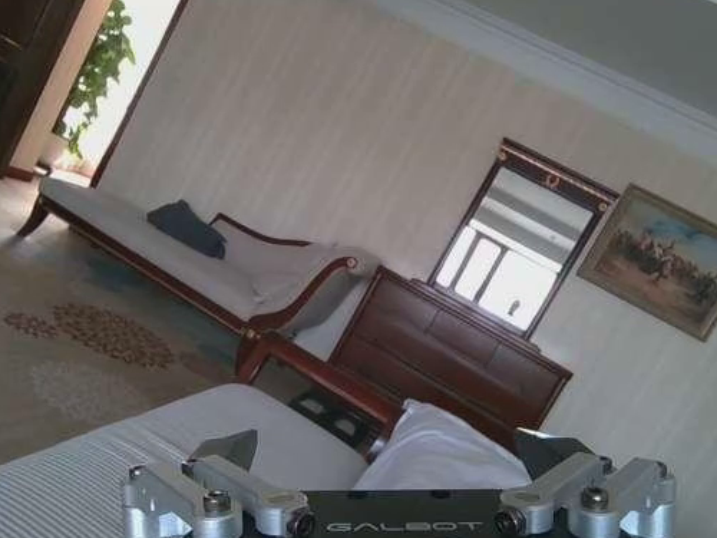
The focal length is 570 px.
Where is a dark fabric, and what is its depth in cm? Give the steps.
Location: (174, 218)
Edge pixels: (160, 207), (224, 250)
Span in the image = √((224 - 160)² + (250 - 207)²) = 77 px
Physical span ≈ 45.5 cm
Distance = focal length × physical span / span in the image = 570 × 45.5 / 77 = 336.8 cm
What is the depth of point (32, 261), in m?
2.868
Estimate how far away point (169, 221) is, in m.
3.366
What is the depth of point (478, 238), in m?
3.348
